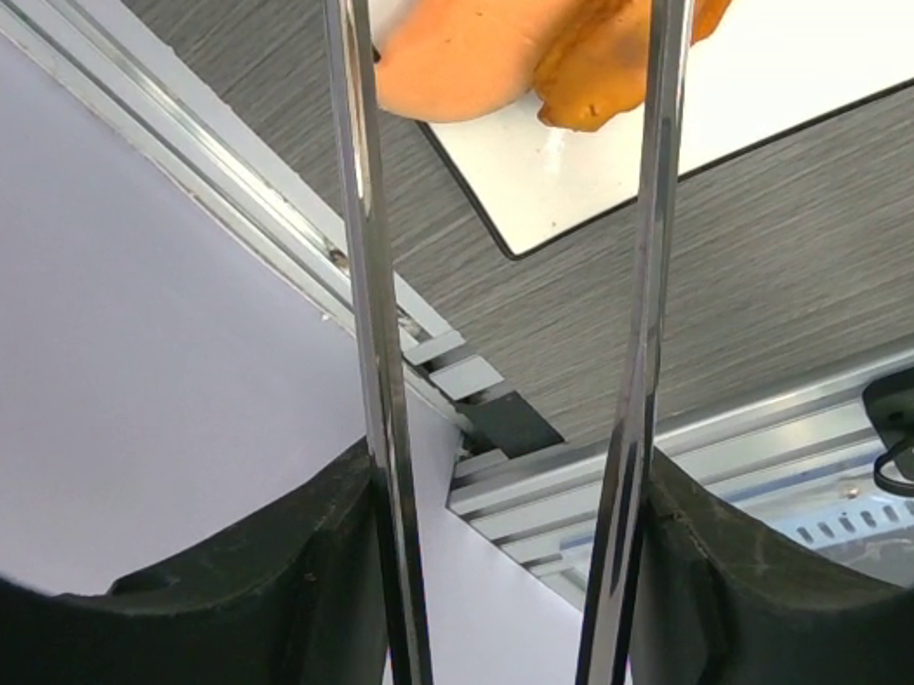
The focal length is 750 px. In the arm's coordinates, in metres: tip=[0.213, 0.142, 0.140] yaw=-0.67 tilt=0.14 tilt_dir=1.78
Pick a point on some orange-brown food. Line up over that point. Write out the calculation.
Orange-brown food: at (466, 46)
Where the gripper would land: (548, 158)
Gap right in the picture: about -0.022 m
Gap up in the picture: about 0.035 m
Picture right, in the arm's axes = (cos(yaw), sin(yaw)) = (cos(-0.67), sin(-0.67)) = (0.784, -0.621)
Picture up, in the arm's axes = (-sin(yaw), cos(yaw)) = (0.621, 0.784)
Move = gap right * picture right + gap up * picture up = -0.022 * (0.784, -0.621) + 0.035 * (0.621, 0.784) = (0.004, 0.041) m
Goal = tip + move = (0.213, 0.142) + (0.004, 0.041) = (0.217, 0.183) m
Length of the move = sqrt(0.004^2 + 0.041^2) = 0.041 m
Lined up to begin with (within 0.02 m)? 0.041 >= 0.02, so no
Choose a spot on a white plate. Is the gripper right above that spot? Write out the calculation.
White plate: at (869, 2)
Where the gripper would land: (548, 158)
Gap right in the picture: about 0.081 m
Gap up in the picture: about 0.045 m
Picture right, in the arm's axes = (cos(yaw), sin(yaw)) = (cos(-0.67), sin(-0.67)) = (0.784, -0.621)
Picture up, in the arm's axes = (-sin(yaw), cos(yaw)) = (0.621, 0.784)
Move = gap right * picture right + gap up * picture up = 0.081 * (0.784, -0.621) + 0.045 * (0.621, 0.784) = (0.091, -0.015) m
Goal = tip + move = (0.213, 0.142) + (0.091, -0.015) = (0.304, 0.127) m
Length of the move = sqrt(0.091^2 + (-0.015)^2) = 0.092 m
Lined up (within 0.02 m)? 0.092 >= 0.02, so no
